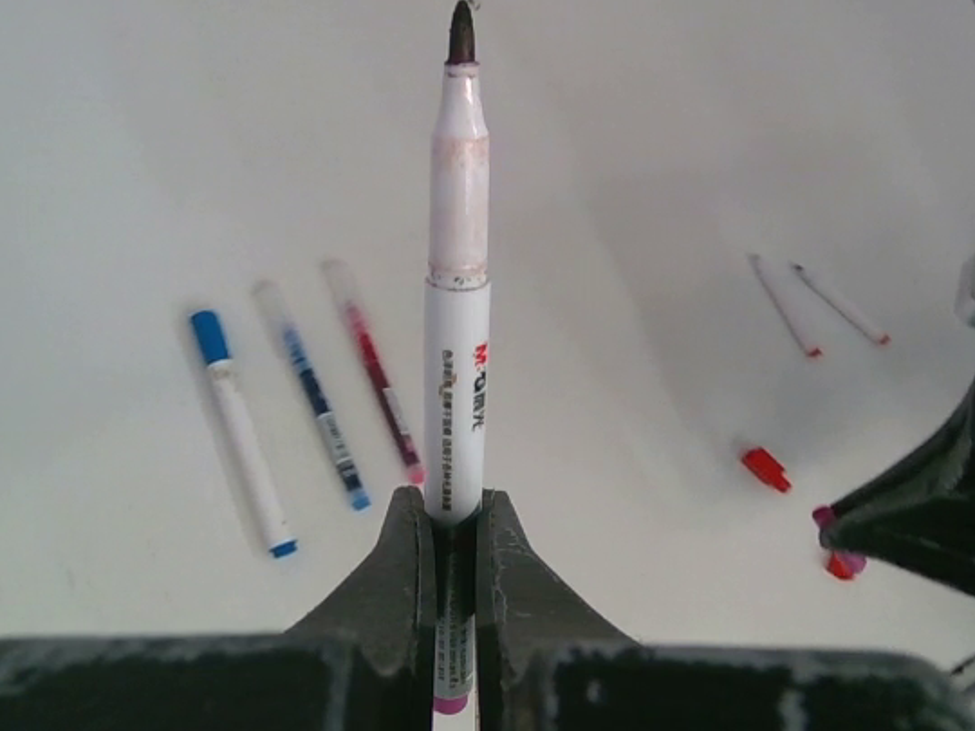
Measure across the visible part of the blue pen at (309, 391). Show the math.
True size ≈ 14.9 cm
Endpoints: (262, 281), (361, 510)
Size in pixels = sqrt((361 - 262)^2 + (510 - 281)^2) = 249 px
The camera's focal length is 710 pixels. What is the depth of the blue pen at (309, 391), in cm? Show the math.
Distance from the camera = focal length * true size / size in pixels = 710 * 14.9 / 249 = 42.5 cm
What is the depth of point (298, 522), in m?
0.387
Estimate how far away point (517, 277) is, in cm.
46.0
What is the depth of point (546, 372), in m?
0.446
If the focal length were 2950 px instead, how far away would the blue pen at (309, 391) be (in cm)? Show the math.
Distance from the camera = focal length * true size / size in pixels = 2950 * 14.9 / 249 = 176.5 cm
